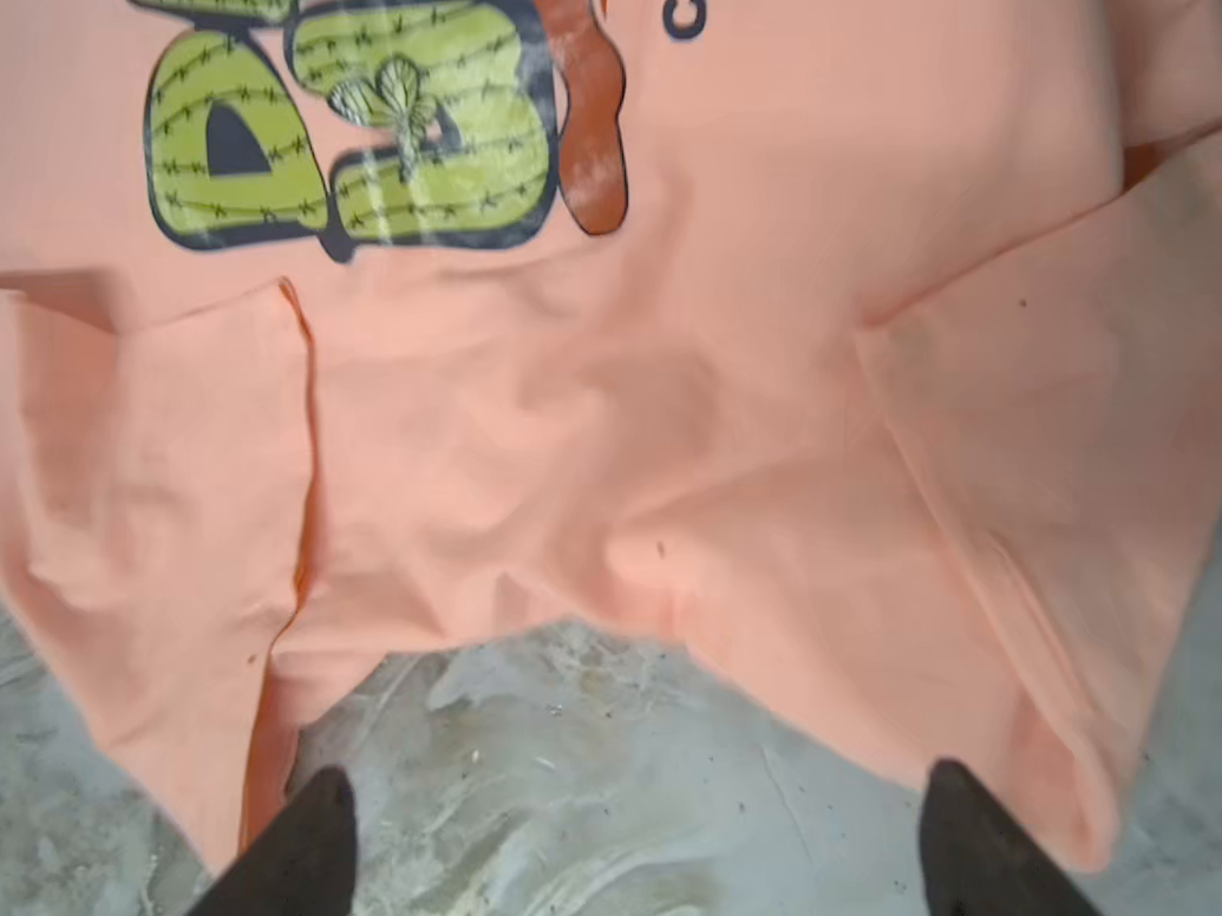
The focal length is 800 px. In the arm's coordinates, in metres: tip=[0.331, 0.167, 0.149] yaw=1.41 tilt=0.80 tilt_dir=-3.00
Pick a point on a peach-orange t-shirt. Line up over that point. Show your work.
Peach-orange t-shirt: at (574, 167)
Spot straight below the gripper: (764, 699)
Gap right in the picture ≈ -0.039 m
Gap up in the picture ≈ 0.126 m
Picture right, in the arm's axes = (cos(yaw), sin(yaw)) = (cos(1.41), sin(1.41)) = (0.160, 0.987)
Picture up, in the arm's axes = (-sin(yaw), cos(yaw)) = (-0.987, 0.160)
Move = gap right · picture right + gap up · picture up = -0.039 · (0.160, 0.987) + 0.126 · (-0.987, 0.160) = (-0.131, -0.018) m
Target = tip + move = (0.331, 0.167) + (-0.131, -0.018) = (0.200, 0.149) m
Length of the move = √((-0.131)² + (-0.018)²) = 0.132 m
Lined up before the move (within 0.02 m)? 0.132 ≥ 0.02, so no
